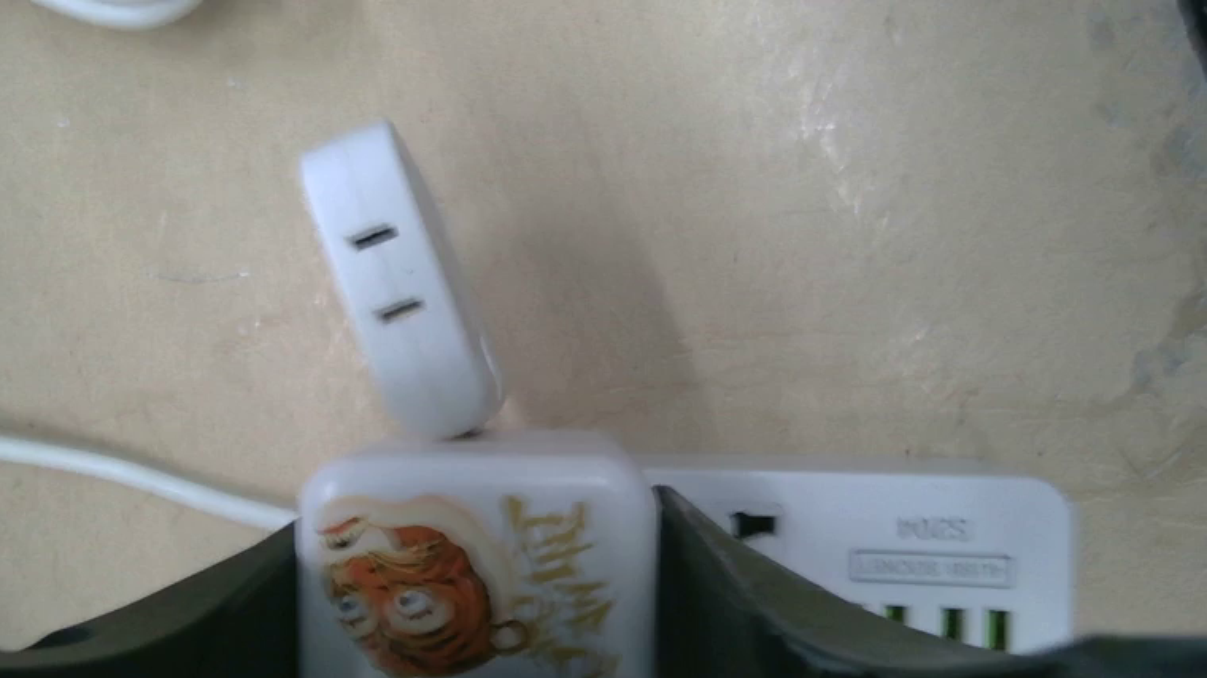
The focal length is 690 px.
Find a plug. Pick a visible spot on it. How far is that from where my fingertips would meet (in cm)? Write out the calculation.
Where the fingertips would meet: at (507, 499), depth ≈ 14.8 cm
Plug: at (367, 197), depth ≈ 10.5 cm
Forward = object depth - fingertip depth = 10.5 - 14.8 = -4.3 cm
Right of the fingertips ≈ -1.9 cm
Down from the fingertips ≈ -5.3 cm
Straight-line distance = sqrt(forward^2 + right^2 + down^2) = sqrt((-4.3)^2 + (-1.9)^2 + (-5.3)^2) = 7.1 cm
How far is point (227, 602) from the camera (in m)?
0.09
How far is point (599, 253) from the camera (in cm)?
18.9
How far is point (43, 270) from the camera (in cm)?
21.2
